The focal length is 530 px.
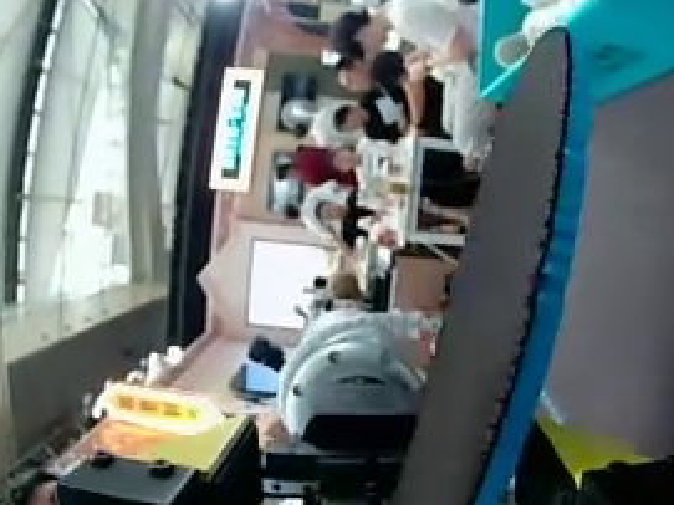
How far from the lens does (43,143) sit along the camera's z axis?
5.48 m

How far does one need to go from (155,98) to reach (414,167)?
4.94 meters

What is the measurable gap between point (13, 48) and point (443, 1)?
515.5 cm

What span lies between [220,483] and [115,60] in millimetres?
6815

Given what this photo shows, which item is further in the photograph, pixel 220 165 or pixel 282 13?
pixel 220 165

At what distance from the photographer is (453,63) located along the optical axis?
2265mm

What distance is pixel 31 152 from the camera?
5330mm

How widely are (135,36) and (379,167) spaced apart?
4442mm

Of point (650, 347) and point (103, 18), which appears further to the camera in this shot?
point (103, 18)

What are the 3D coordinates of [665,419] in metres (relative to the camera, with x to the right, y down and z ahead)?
(0.302, 0.161, 0.403)

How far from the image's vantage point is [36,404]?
207.53 inches

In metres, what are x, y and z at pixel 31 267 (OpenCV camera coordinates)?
(-3.679, 0.210, 5.520)

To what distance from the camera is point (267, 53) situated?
20.814 ft

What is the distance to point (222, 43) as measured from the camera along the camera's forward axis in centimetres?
637.6

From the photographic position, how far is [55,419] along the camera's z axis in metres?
5.59

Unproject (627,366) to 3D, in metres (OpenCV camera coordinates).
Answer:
(0.305, 0.125, 0.485)

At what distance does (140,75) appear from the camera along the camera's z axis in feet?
20.03

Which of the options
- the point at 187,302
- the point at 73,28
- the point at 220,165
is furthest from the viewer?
the point at 187,302

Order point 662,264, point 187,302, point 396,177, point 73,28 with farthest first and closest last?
point 187,302, point 73,28, point 396,177, point 662,264

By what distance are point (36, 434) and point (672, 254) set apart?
257.42 inches

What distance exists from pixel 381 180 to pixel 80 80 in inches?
185.90

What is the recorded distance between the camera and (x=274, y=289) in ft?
22.41

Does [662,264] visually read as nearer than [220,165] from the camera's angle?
Yes
